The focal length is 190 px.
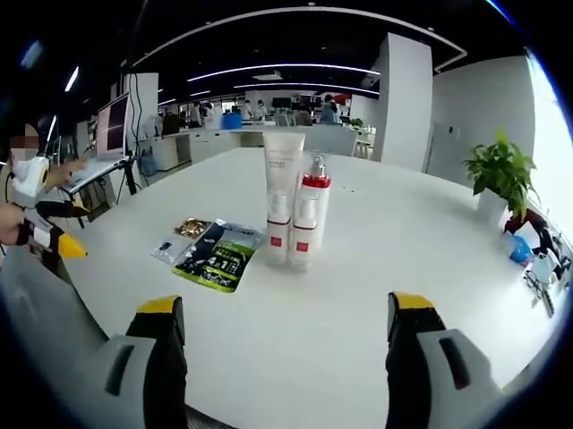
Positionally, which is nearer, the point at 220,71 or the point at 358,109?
the point at 220,71

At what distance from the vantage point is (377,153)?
2466 millimetres

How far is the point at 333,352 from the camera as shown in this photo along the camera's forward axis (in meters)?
0.160

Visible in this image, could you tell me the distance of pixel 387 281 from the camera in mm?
249

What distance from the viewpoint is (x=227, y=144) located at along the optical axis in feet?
8.288

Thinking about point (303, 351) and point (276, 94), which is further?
point (276, 94)

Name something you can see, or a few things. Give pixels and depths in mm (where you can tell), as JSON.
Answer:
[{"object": "tall white tube", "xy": [284, 197], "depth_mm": 231}, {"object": "bare white worktop", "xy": [376, 268], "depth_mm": 274}, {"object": "potted plant", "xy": [500, 174]}, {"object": "gold foil packet", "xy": [191, 227], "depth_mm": 363}, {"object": "green-and-black packet", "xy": [218, 256], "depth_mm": 288}, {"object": "red collar", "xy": [316, 181], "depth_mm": 250}]

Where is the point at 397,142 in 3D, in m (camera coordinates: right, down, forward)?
(1.562, -0.987, 2.133)

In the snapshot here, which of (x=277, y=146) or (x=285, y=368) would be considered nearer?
(x=285, y=368)

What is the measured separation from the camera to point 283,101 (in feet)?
15.409

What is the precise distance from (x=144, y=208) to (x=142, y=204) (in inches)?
1.59

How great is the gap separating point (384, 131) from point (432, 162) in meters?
1.201

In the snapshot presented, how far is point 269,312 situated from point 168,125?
12.596 ft

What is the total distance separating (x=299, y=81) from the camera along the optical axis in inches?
187.43

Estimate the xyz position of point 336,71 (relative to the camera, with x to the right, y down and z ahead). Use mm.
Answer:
(1470, -4112, 4118)

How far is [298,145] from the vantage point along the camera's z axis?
0.248 metres

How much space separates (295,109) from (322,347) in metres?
5.214

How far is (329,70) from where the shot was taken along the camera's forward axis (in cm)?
412.7
